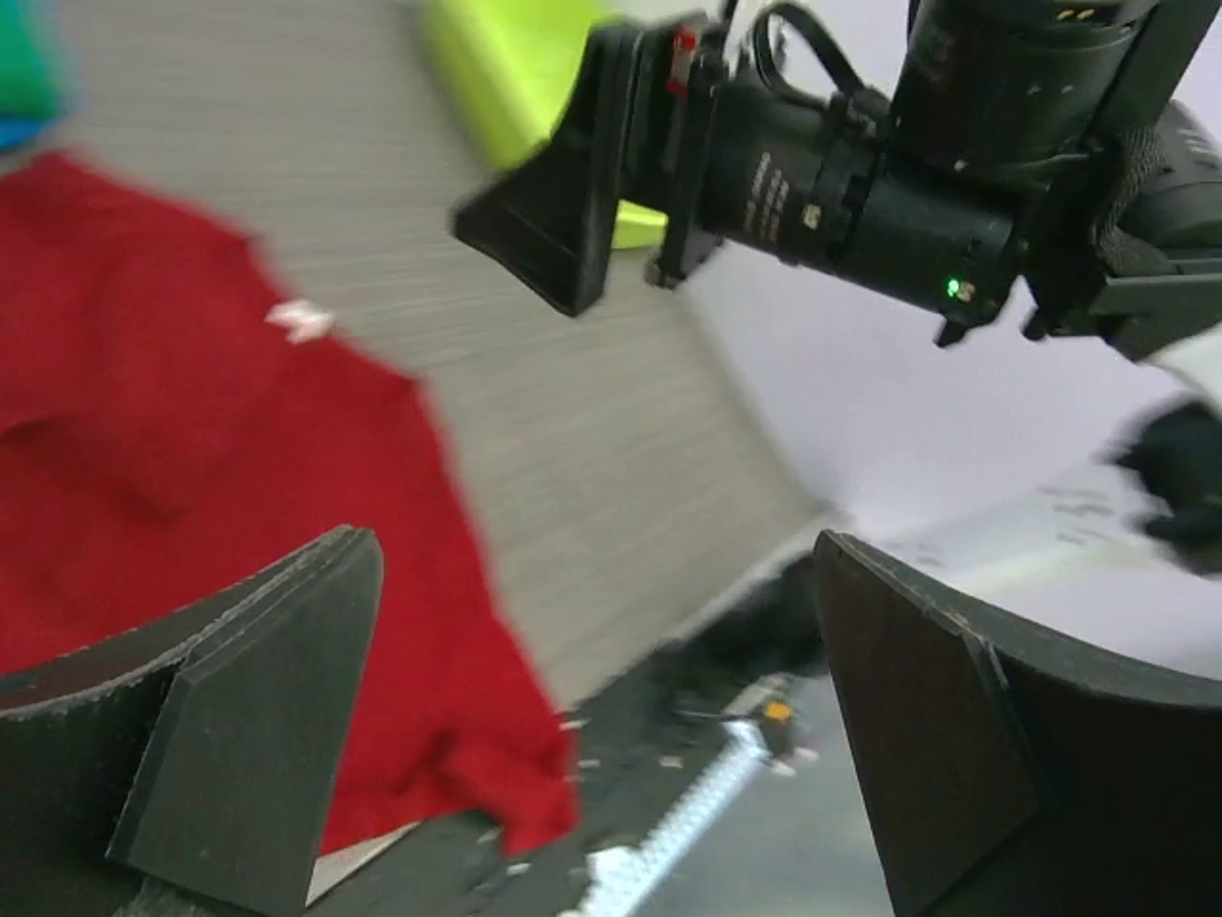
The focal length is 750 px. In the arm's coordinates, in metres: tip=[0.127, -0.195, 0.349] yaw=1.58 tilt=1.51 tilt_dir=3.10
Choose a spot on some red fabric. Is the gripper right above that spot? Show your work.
Red fabric: at (180, 444)
Where the gripper would land: (183, 813)
Offset right in the image ≈ -0.060 m
Offset up in the image ≈ 0.195 m
Image right, in the arm's axes = (cos(yaw), sin(yaw)) = (cos(1.58), sin(1.58)) = (-0.009, 1.000)
Image up, in the arm's axes = (-sin(yaw), cos(yaw)) = (-1.000, -0.009)
Move = offset right × image right + offset up × image up = -0.060 × (-0.009, 1.000) + 0.195 × (-1.000, -0.009) = (-0.194, -0.062) m
Goal = tip + move = (0.127, -0.195) + (-0.194, -0.062) = (-0.067, -0.257) m
Distance to move = √((-0.194)² + (-0.062)²) = 0.204 m
Lined up (within 0.02 m)? 0.204 ≥ 0.02, so no
